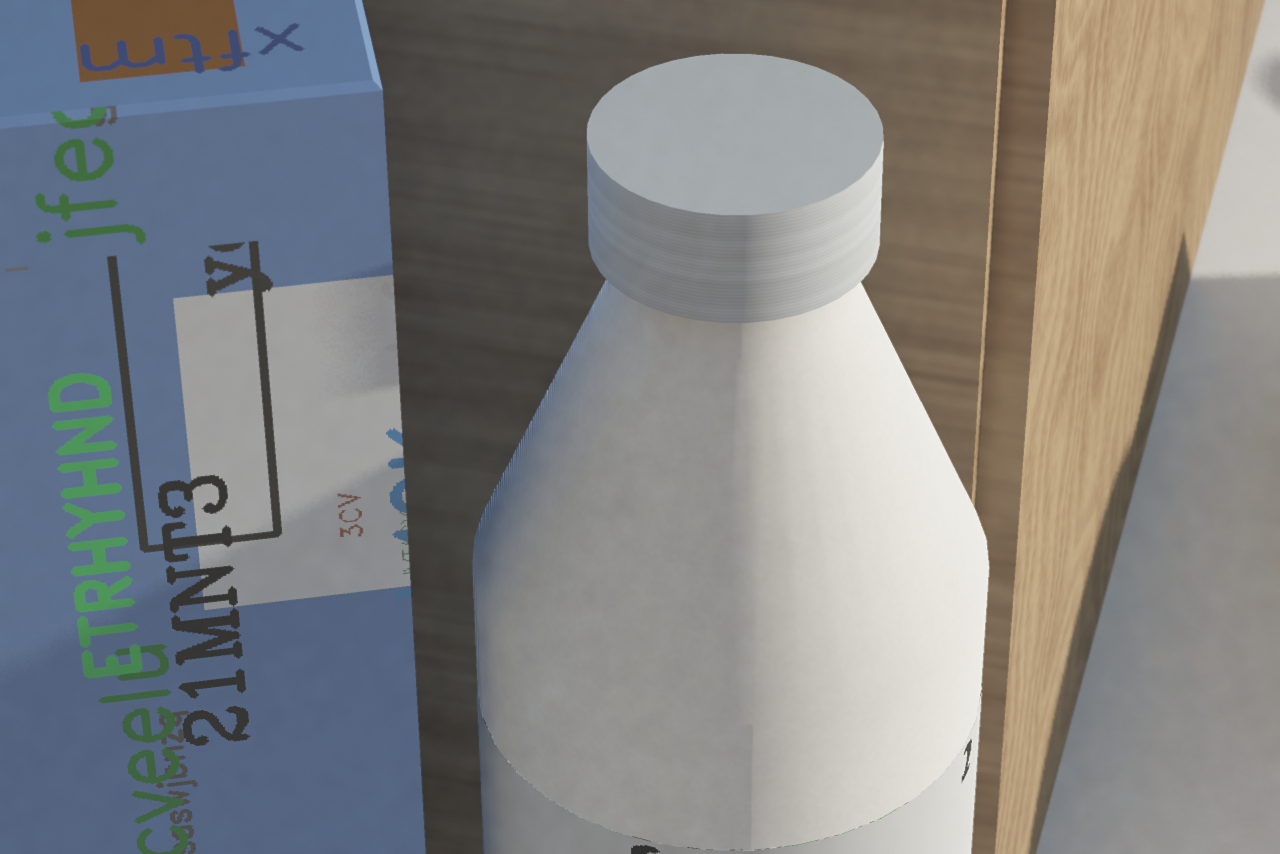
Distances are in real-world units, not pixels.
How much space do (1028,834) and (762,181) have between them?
191 mm

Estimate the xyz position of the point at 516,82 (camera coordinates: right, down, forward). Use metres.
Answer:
(-0.014, -0.040, 0.437)

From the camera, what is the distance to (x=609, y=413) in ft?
1.264

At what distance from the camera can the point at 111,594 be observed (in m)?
0.386

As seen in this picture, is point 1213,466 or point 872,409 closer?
point 872,409

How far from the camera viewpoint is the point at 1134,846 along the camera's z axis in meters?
0.553

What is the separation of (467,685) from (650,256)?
5.45 inches

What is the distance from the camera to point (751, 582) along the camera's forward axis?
15.11 inches

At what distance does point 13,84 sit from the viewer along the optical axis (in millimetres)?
355

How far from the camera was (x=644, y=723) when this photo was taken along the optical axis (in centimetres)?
39.0

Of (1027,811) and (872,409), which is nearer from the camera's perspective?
(872,409)

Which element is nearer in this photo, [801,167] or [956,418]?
[801,167]

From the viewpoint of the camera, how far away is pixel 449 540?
0.483 metres

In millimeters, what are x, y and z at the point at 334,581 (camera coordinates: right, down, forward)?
(-32, 16, 390)

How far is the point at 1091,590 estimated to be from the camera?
57.3 cm

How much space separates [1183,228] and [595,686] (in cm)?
27.1
